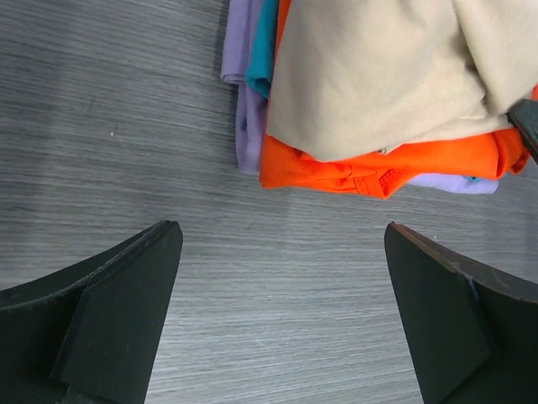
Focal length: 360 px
- Is the tan cloth at (395,57) still farther away than 5 centimetres along the line the tool tip is pointing?
[A] Yes
[B] No
- [A]
- Is the orange shirt at (487,155) still farther away than 20 centimetres along the line the tool tip is pointing?
[A] Yes
[B] No
- [B]
- Q: lateral offset of the tan cloth at (395,57) from the end effector's fingertips.
[A] right: 5.1 centimetres
[B] left: 5.1 centimetres
- [A]
- The orange shirt at (487,155), left or right of the fingertips, and how much?
[A] right: 14.2 centimetres
[B] left: 14.2 centimetres
- [A]
